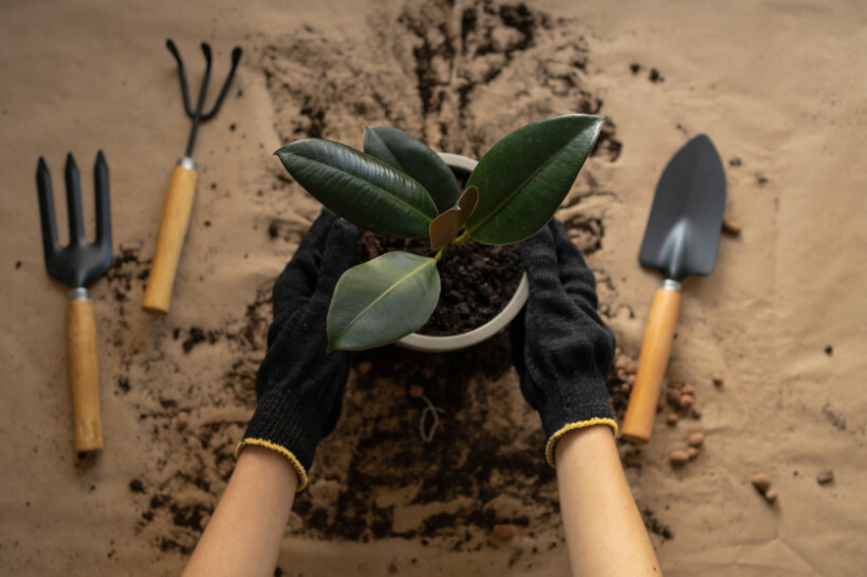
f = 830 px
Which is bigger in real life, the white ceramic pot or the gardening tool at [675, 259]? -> the gardening tool
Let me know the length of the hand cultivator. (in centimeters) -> 22.2 cm
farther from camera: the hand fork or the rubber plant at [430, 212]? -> the hand fork
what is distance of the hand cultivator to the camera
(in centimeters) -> 68.5 cm
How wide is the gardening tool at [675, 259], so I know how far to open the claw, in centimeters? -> 6.1 cm
